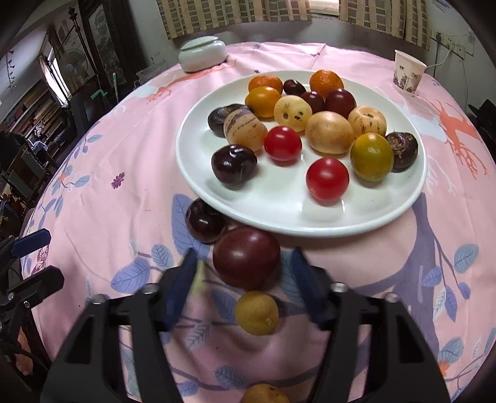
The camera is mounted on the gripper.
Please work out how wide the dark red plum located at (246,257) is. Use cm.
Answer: 3.9 centimeters
